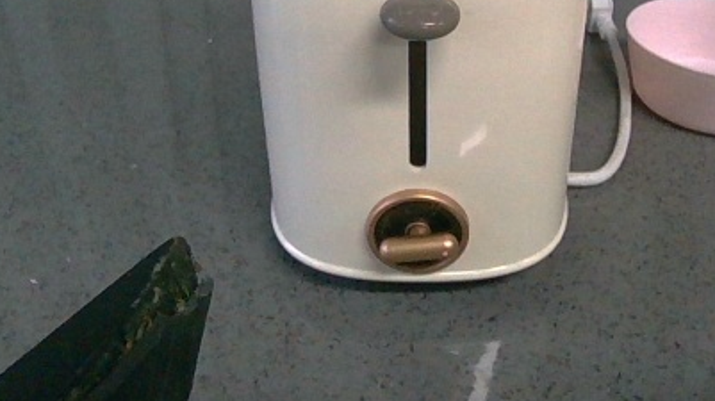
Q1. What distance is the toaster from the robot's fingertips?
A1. roughly 12.1 centimeters

